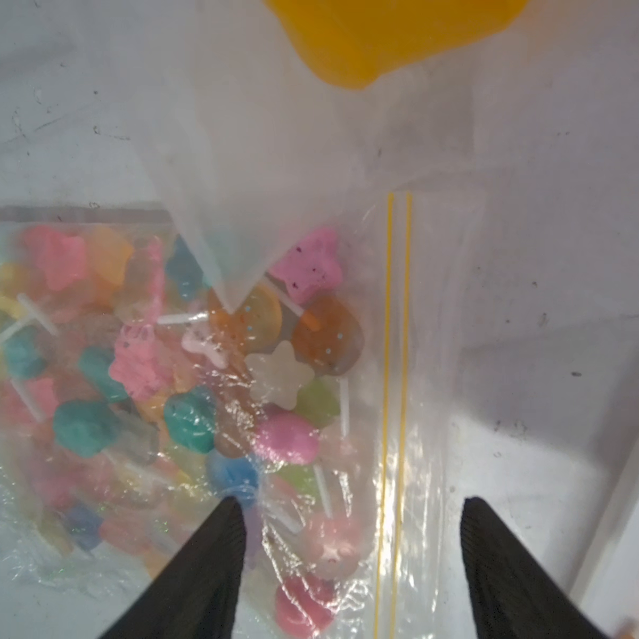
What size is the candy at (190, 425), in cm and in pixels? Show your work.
True size ≈ 2.2 cm
Edges: (190, 391), (190, 450)
Size in the image = 450 − 391 = 59 px
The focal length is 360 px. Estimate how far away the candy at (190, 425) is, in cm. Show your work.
Distance from the camera = focal length × true size ÷ size in the image = 360 × 2.2 ÷ 59 = 13.4 cm
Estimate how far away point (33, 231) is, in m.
0.14
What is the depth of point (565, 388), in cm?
10.6
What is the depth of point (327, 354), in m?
0.11
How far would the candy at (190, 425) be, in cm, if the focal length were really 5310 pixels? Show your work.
Distance from the camera = focal length × true size ÷ size in the image = 5310 × 2.2 ÷ 59 = 198.0 cm
